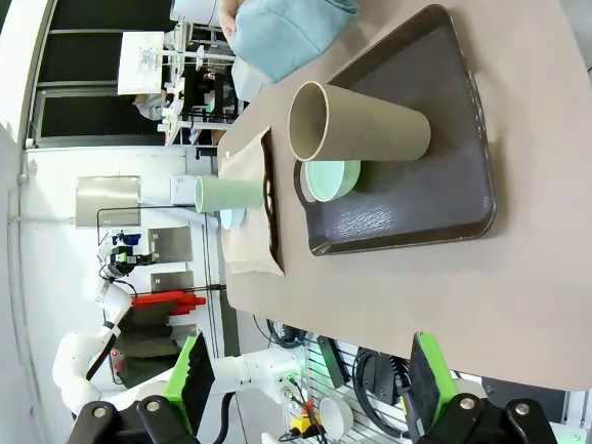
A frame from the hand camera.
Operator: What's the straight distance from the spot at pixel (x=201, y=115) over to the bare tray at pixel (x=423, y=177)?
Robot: 122.5 inches
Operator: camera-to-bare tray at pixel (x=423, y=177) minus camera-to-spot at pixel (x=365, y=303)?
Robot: -4.9 inches
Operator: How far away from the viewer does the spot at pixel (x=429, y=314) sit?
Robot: 17.7 inches
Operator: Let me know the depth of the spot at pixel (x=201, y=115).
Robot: 127.5 inches
